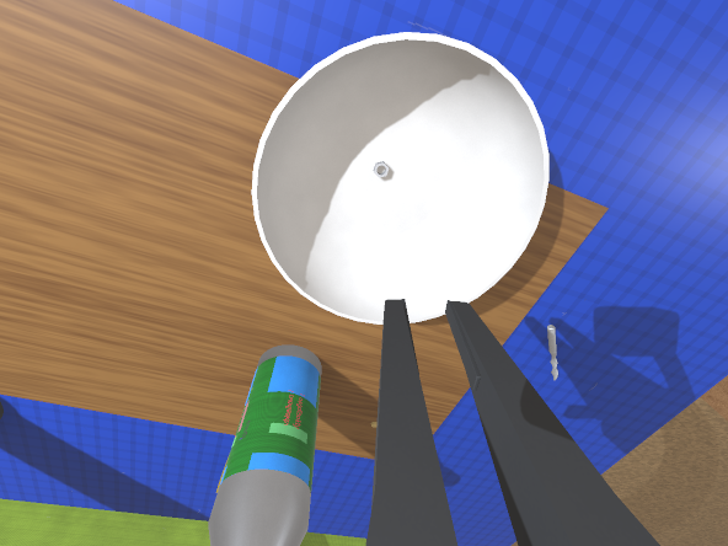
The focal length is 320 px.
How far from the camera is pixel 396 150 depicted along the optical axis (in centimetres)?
22.6

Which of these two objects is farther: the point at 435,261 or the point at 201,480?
the point at 201,480

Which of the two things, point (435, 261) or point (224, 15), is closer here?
point (224, 15)

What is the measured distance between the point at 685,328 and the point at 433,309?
295 mm

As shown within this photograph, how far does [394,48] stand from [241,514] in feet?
0.922

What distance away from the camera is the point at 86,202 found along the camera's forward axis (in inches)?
9.38

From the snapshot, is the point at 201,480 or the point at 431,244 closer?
the point at 431,244

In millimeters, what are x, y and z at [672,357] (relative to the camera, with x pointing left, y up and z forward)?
(-339, -92, 357)

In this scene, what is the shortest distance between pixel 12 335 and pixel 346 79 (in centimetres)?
37.6

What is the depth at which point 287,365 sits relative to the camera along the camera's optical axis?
296 millimetres

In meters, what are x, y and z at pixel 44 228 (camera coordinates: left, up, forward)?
(0.247, 0.035, 0.247)

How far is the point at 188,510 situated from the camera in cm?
47.8

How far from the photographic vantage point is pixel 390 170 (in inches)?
9.17

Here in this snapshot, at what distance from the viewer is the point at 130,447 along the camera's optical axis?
39.5 cm

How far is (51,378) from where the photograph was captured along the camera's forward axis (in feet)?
1.074

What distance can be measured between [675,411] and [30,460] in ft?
2.642

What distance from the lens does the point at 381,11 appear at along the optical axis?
19.1 centimetres
